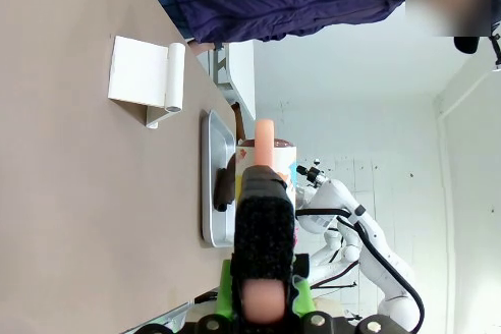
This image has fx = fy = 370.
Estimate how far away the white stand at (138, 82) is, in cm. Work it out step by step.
Real size ≈ 10.8 cm
Endpoints: (110, 79), (182, 87)
Size in pixels = √((182 − 110)² + (87 − 79)²) = 72 px
Distance from the camera = focal length × real size ÷ size in pixels = 370 × 10.8 ÷ 72 = 55.5 cm
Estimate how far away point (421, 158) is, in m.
3.609
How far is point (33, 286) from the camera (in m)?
0.327
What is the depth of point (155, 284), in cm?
60.1
